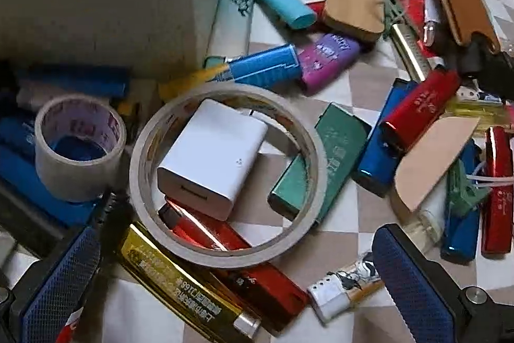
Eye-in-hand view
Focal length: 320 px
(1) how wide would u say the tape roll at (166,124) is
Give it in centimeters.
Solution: The width of the tape roll at (166,124) is 8.6 centimeters.
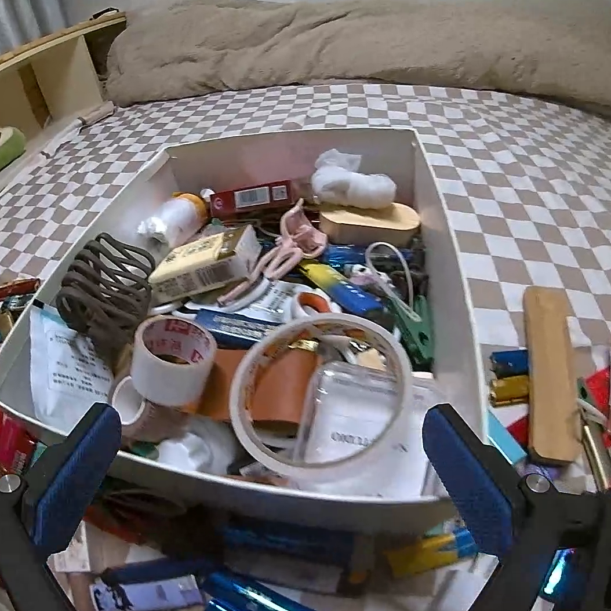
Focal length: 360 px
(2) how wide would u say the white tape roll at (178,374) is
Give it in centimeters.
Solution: The width of the white tape roll at (178,374) is 4.1 centimeters.
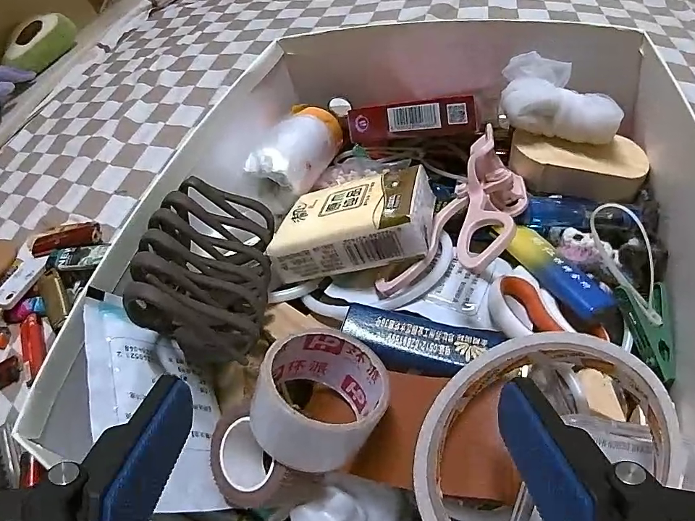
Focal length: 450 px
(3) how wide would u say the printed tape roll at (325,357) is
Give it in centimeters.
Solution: The width of the printed tape roll at (325,357) is 4.0 centimeters.
